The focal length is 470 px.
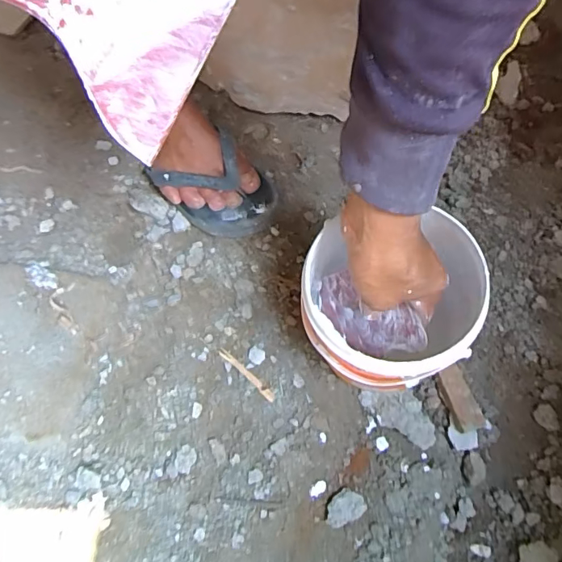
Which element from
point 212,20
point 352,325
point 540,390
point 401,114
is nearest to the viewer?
point 401,114

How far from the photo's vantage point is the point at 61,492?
1.641 feet

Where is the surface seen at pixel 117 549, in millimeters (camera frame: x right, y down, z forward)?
(-168, 276, 484)

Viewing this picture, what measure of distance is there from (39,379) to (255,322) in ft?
0.81

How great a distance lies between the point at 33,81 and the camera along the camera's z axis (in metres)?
0.73

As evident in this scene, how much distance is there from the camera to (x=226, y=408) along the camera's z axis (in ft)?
1.73

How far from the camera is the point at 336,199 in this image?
62.0 cm

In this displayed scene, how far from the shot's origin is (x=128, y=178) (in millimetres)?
650

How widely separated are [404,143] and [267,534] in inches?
15.88

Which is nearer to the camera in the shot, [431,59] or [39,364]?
[431,59]

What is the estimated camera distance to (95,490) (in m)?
0.49

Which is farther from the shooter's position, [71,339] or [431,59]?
[71,339]

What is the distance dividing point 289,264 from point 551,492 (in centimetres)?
36.6

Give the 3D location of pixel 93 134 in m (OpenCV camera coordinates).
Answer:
(-0.274, -0.214, 0.688)

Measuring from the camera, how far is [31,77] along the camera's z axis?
732mm

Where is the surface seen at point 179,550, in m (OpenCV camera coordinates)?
(-0.102, 0.272, 0.477)

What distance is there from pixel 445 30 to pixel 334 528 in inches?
17.66

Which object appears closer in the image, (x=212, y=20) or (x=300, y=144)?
(x=212, y=20)

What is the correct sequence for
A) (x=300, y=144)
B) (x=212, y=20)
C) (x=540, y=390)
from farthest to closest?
(x=300, y=144), (x=540, y=390), (x=212, y=20)

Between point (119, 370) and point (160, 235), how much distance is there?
176 mm

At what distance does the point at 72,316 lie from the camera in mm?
544

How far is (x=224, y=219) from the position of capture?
1.936 feet

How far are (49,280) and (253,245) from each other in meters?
0.25
